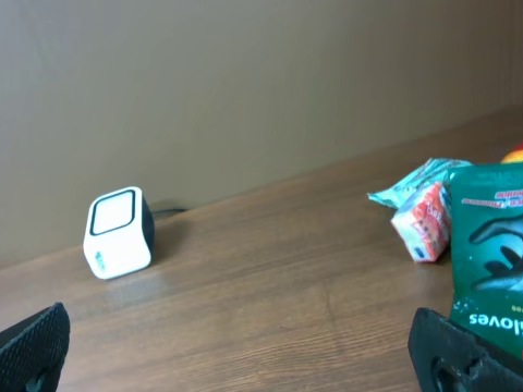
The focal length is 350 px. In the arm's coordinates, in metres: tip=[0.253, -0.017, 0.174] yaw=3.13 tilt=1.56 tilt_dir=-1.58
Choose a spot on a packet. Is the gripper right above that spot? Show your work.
Packet: at (520, 201)
Going straight down, the gripper lands: below the image
Error right in the image ~ 0.220 m
Error up in the image ~ 0.212 m
Image right, in the arm's axes = (cos(yaw), sin(yaw)) = (cos(3.13), sin(3.13)) = (-1.000, 0.012)
Image up, in the arm's axes = (-sin(yaw), cos(yaw)) = (-0.012, -1.000)
Move = error right * image right + error up * image up = 0.220 * (-1.000, 0.012) + 0.212 * (-0.012, -1.000) = (-0.223, -0.209) m
Target = tip + move = (0.253, -0.017) + (-0.223, -0.209) = (0.030, -0.226) m
Distance to move = sqrt((-0.223)**2 + (-0.209)**2) = 0.306 m
Lined up (within 0.02 m)? 0.306 >= 0.02, so no
